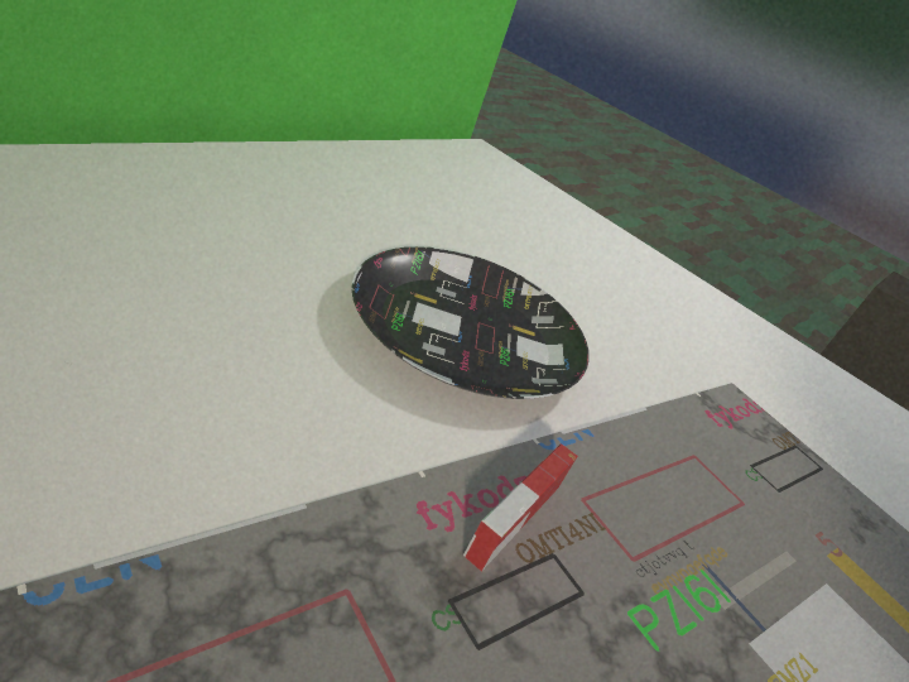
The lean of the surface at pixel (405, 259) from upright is 57°.
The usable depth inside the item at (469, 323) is 0.6 in.
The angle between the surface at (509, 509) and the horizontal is 0°.
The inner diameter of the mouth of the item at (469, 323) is 7.4 in.
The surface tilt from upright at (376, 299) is 65°.
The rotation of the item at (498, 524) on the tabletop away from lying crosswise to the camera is 53°.
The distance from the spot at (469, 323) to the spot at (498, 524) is 8.5 in.
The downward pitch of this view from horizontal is 33°.
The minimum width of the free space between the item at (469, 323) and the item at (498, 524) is 1.9 in.
